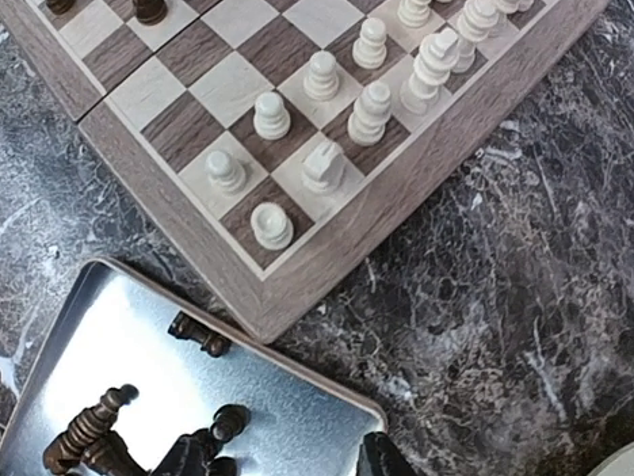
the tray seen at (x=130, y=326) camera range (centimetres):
21.7
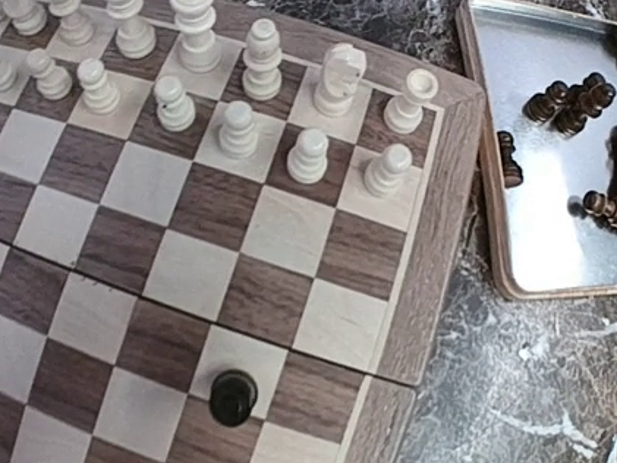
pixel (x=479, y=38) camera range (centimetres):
26.0
